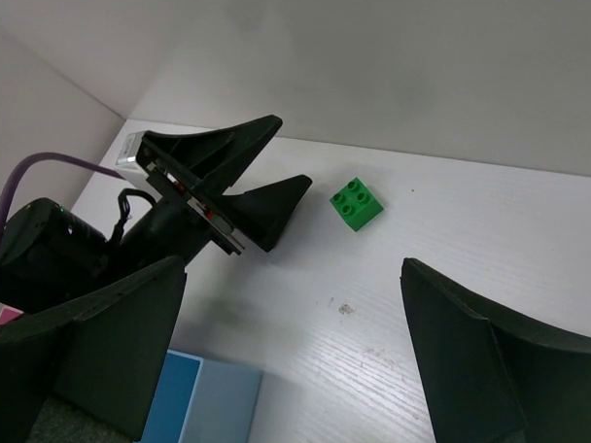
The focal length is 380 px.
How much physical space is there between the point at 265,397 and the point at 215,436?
0.054 m

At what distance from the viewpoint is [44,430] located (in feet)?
0.243

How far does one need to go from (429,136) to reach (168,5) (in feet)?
0.732

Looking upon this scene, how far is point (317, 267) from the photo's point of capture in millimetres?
337

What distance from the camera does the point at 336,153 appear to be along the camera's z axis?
382 millimetres

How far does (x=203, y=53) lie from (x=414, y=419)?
1.086 feet

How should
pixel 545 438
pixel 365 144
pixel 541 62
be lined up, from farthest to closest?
pixel 365 144 > pixel 541 62 > pixel 545 438

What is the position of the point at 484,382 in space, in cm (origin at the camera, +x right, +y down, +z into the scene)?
(3.9, 3.4, 7.8)

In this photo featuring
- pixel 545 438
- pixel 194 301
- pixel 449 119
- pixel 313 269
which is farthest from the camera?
pixel 194 301

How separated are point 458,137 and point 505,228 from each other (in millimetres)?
74

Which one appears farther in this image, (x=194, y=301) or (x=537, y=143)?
(x=194, y=301)

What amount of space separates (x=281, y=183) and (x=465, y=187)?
16.5 cm

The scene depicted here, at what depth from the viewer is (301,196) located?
361 mm

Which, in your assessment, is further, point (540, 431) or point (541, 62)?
point (541, 62)

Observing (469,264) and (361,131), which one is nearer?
(469,264)

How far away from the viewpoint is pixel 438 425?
0.347ft

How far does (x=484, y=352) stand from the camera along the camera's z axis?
0.078 meters

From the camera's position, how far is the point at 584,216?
0.238 m

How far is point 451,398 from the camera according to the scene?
96 millimetres

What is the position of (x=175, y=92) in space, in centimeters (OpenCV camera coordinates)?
(-14.6, -15.6, 46.3)

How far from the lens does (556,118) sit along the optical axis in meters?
0.213

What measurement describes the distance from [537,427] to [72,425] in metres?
0.090

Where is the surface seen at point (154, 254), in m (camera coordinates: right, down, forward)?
(-0.113, 0.026, 0.309)
